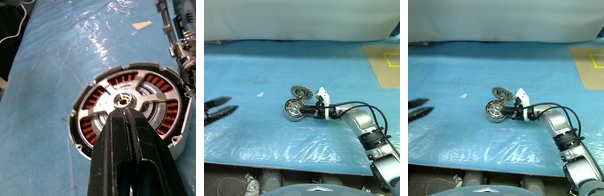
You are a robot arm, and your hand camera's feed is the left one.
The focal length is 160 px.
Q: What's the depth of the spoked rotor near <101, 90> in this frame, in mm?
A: 141 mm
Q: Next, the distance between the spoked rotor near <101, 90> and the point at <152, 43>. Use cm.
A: 10.9 cm
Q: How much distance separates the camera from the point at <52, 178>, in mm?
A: 141 mm
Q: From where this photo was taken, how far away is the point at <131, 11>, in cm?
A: 28.9 cm
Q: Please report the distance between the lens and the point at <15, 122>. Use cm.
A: 22.1 cm
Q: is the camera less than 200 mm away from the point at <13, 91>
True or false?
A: false
